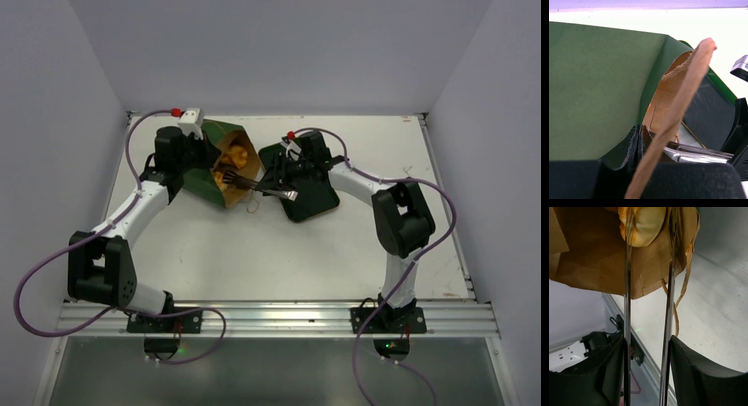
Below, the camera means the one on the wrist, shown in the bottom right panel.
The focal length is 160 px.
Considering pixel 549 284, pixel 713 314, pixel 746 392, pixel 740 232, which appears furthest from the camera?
pixel 549 284

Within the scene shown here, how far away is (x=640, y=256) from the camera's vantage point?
0.227 meters

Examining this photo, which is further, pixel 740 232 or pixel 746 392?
pixel 740 232

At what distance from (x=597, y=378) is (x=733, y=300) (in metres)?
0.187

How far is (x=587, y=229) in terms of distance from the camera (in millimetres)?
237

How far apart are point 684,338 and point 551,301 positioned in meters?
0.583

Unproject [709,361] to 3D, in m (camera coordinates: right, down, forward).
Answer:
(0.032, 0.029, 0.084)

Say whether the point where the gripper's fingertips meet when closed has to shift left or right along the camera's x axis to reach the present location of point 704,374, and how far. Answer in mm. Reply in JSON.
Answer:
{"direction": "right", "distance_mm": 22}

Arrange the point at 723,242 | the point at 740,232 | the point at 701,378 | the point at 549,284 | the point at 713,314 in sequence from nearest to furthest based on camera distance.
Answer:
the point at 701,378 → the point at 740,232 → the point at 723,242 → the point at 713,314 → the point at 549,284

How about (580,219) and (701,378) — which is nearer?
(701,378)

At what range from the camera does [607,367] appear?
0.077m

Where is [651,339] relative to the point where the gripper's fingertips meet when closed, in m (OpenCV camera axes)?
(0.009, 0.069, 0.286)

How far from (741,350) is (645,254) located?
0.177 metres

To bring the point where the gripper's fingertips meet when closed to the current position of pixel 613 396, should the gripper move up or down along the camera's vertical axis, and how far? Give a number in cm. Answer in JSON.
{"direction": "down", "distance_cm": 3.3}

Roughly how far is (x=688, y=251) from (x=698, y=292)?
125mm

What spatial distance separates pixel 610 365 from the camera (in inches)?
3.34

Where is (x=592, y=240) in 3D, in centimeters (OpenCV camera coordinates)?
(-8.2, -9.5, 23.5)

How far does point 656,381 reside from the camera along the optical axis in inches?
18.17

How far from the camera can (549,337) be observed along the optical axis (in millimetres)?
744

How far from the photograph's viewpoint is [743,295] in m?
0.185

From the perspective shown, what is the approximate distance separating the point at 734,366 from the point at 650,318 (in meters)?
0.224

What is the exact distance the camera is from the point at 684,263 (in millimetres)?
142

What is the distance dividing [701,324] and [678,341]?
5.92 inches

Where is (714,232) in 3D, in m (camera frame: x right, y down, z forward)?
(0.081, -0.091, 0.198)

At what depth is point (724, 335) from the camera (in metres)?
0.223

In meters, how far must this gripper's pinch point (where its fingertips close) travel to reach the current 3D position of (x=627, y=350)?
0.027

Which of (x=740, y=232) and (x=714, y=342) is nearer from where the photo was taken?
(x=740, y=232)
